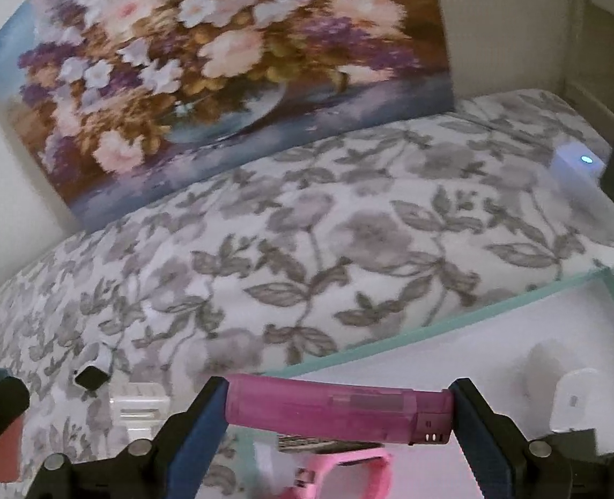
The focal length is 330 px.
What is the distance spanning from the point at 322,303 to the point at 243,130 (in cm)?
24.9

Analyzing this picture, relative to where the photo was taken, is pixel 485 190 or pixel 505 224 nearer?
pixel 505 224

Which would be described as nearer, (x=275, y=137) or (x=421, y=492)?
(x=421, y=492)

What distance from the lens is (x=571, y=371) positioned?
121 millimetres

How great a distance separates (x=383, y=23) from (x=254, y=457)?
16.67 inches

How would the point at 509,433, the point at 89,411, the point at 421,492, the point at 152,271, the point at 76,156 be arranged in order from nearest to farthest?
the point at 509,433 → the point at 421,492 → the point at 89,411 → the point at 152,271 → the point at 76,156

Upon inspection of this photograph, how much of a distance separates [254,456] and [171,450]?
0.152 meters

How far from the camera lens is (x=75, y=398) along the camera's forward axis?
0.936 ft

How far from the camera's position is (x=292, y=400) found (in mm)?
95

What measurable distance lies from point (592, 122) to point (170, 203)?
2.075ft

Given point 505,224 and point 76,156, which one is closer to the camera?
point 505,224

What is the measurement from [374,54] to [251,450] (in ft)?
1.306

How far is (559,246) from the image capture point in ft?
0.729

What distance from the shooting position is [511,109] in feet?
1.142

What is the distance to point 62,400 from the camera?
29.0cm

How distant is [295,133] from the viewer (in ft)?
1.295

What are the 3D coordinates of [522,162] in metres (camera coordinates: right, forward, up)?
(0.224, 0.288, 0.100)

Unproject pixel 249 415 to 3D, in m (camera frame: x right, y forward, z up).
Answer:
(-0.020, 0.095, -0.053)

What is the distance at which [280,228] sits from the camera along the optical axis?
32.6 centimetres

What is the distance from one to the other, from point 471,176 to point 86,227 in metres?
0.560

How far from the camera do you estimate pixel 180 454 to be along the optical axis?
0.063 m

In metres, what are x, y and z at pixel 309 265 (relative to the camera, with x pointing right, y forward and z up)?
(0.002, 0.288, -0.014)

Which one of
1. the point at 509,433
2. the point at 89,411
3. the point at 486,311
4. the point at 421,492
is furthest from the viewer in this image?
the point at 89,411
